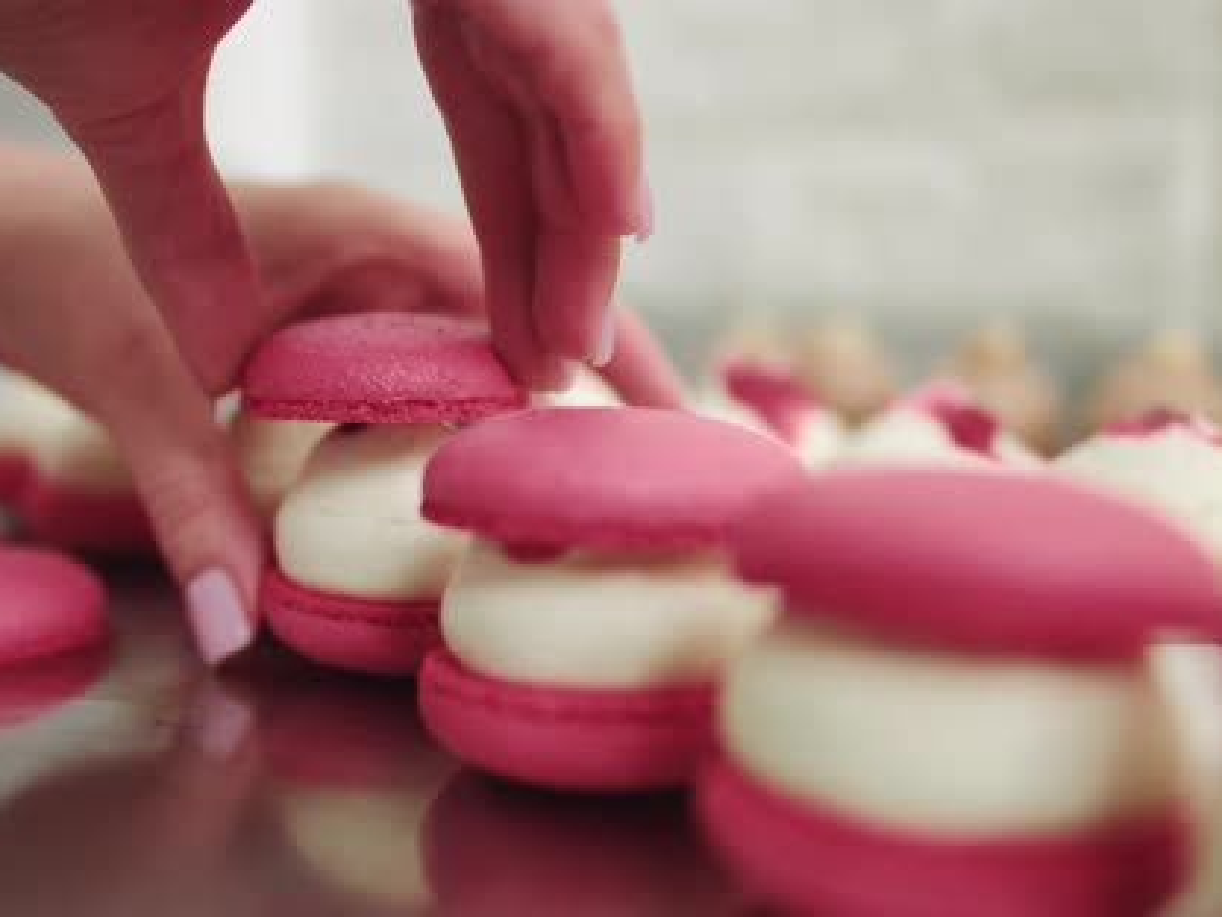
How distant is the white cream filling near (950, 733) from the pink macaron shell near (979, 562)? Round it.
about 2 cm
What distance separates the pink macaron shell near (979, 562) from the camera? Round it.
about 23 cm
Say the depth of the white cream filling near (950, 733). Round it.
about 24 cm
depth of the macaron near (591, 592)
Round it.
about 28 cm
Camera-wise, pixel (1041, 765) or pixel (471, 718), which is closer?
pixel (1041, 765)
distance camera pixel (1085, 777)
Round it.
about 24 cm
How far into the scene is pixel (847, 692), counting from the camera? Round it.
about 24 cm
